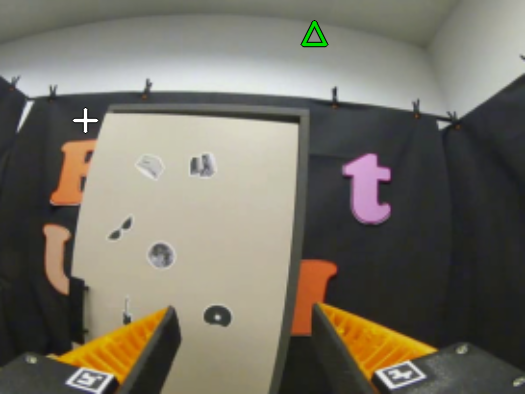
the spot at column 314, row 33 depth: 70.4 inches
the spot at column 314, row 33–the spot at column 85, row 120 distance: 70.0 inches
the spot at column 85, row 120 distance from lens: 37.9 inches
